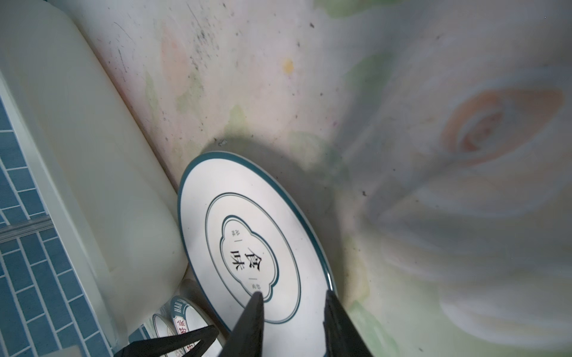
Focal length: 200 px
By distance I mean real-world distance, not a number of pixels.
point (384, 98) ↔ point (509, 140) distance - 0.05m
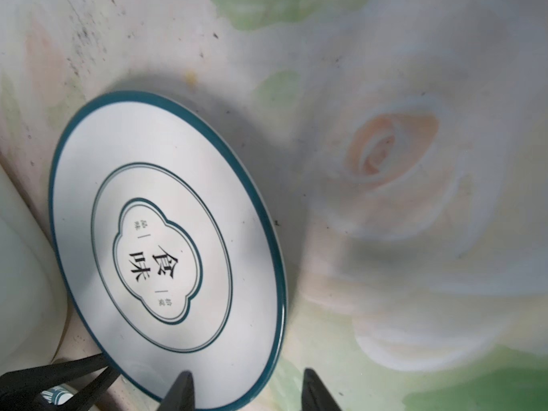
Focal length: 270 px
point (417, 97) ↔ point (277, 156) distance - 0.05m
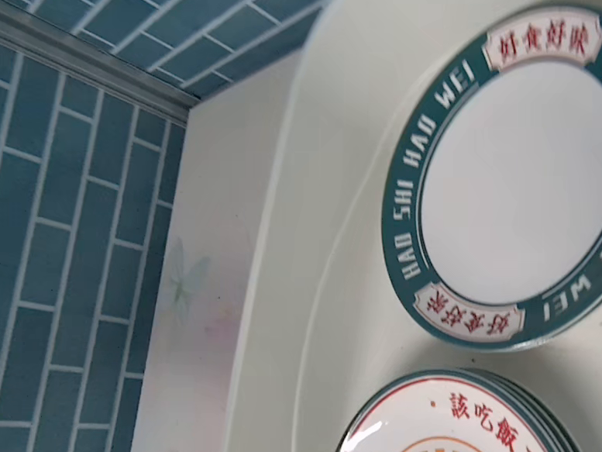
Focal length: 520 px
point (325, 389) ↔ point (232, 86) distance - 0.42m
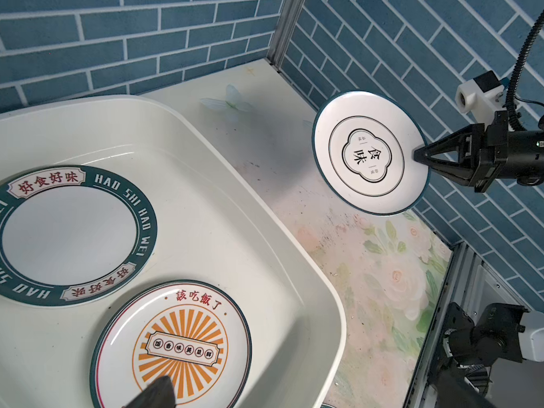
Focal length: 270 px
point (2, 242) ↔ point (213, 205) distance - 0.24m
